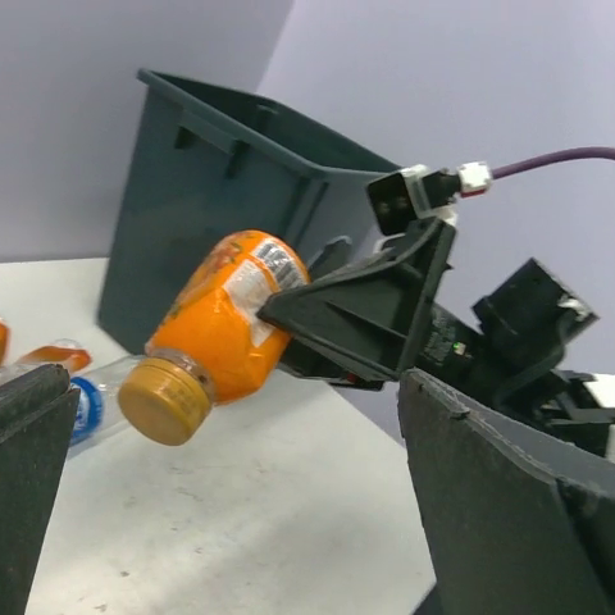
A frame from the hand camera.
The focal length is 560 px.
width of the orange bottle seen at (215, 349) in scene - 6 cm
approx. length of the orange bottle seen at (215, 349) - 12 cm
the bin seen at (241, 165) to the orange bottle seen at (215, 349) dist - 36 cm
